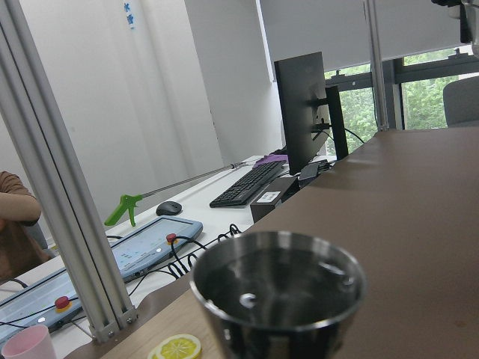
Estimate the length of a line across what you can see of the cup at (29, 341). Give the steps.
Physical span ≈ 8.0 cm
Edge pixels: (7, 341), (51, 341)
Span in the image = 51 − 7 = 44 px
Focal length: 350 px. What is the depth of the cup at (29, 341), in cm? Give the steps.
Distance = focal length × physical span / span in the image = 350 × 8.0 / 44 = 63.6 cm
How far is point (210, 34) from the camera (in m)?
2.40
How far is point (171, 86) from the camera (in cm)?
255.3
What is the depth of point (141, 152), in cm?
279.8
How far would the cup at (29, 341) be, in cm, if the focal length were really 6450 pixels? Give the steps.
Distance = focal length × physical span / span in the image = 6450 × 8.0 / 44 = 1172.7 cm
